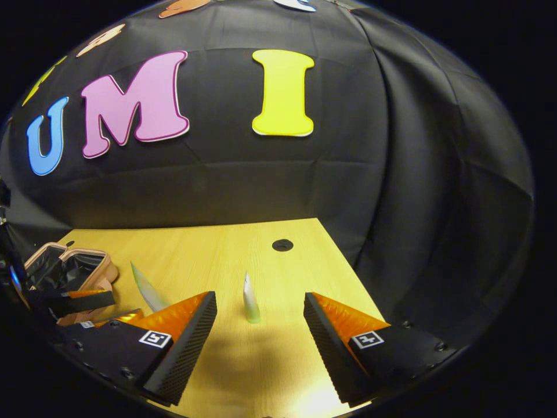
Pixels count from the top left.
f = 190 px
Query: Work out how far the surface at (x=304, y=184) is from the surface at (x=319, y=174).
Result: 0.054 m
Query: Which of the two, the surface at (x=351, y=204) or the surface at (x=238, y=323), is further from the camera?
Result: the surface at (x=351, y=204)
Query: How far away from the viewer does the surface at (x=115, y=139) sit?
Result: 0.316 m
